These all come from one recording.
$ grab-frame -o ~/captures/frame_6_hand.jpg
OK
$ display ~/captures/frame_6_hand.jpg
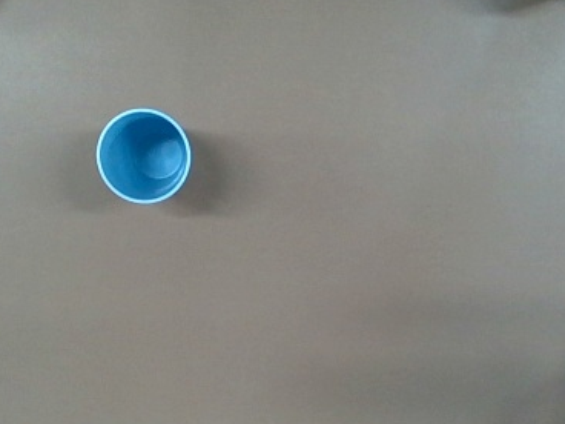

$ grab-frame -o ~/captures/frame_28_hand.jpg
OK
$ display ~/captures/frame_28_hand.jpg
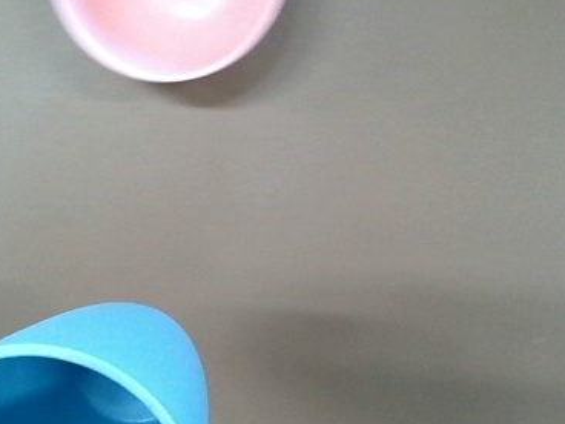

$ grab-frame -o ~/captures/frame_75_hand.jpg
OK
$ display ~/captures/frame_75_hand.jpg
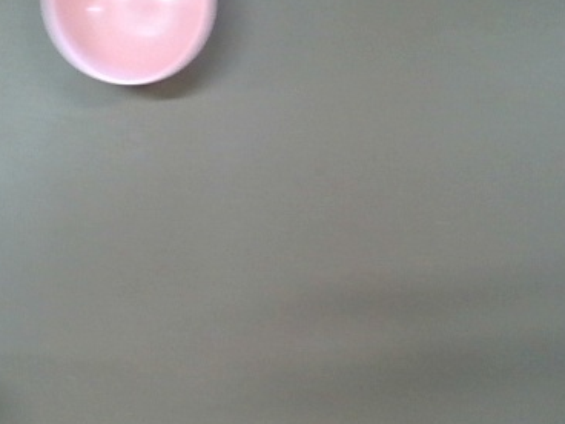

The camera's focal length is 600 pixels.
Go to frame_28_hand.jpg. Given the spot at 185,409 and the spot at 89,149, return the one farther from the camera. spot at 89,149
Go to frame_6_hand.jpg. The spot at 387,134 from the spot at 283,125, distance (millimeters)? 106
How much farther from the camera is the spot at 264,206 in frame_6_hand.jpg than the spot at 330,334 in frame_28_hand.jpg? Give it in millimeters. 204
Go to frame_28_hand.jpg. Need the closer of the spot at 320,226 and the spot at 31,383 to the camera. spot at 31,383
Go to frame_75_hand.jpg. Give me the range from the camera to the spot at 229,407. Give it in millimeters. 568
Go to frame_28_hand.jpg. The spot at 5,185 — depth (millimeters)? 402
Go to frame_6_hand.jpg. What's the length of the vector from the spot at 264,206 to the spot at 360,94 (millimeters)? 146
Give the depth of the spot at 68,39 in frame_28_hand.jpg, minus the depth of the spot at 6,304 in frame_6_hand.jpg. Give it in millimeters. -206
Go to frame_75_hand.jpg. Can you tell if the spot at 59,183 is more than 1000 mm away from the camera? nope
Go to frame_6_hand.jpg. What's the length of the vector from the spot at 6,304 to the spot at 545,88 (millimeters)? 596
